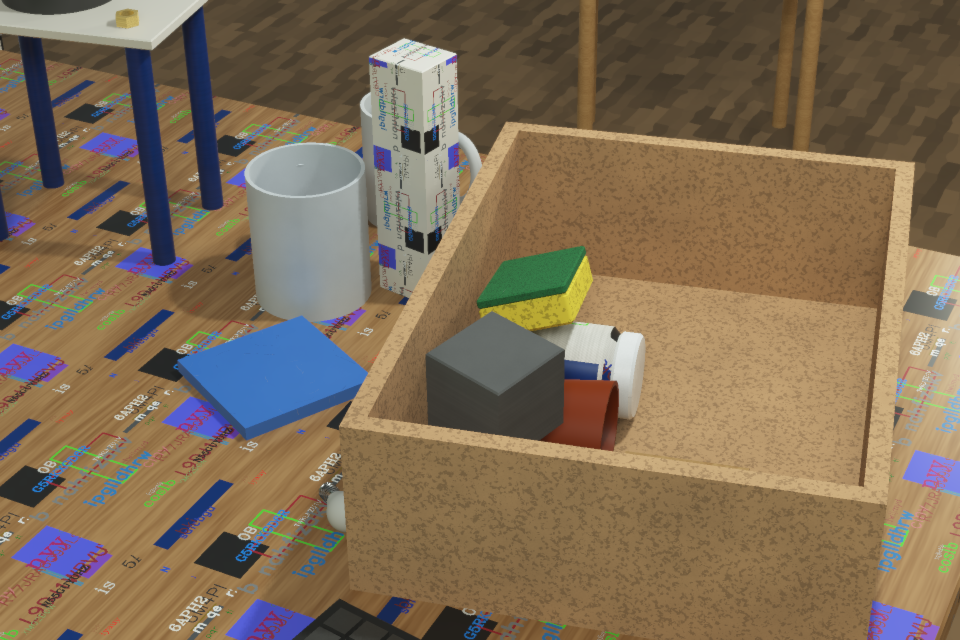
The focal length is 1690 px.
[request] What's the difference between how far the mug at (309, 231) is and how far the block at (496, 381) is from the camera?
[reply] Depth difference is 0.8 feet.
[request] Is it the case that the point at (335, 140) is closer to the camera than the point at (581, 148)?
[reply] nope
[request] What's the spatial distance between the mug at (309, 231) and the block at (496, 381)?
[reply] That's roughly 0.9 feet.
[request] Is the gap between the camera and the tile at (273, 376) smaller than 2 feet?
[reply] nope
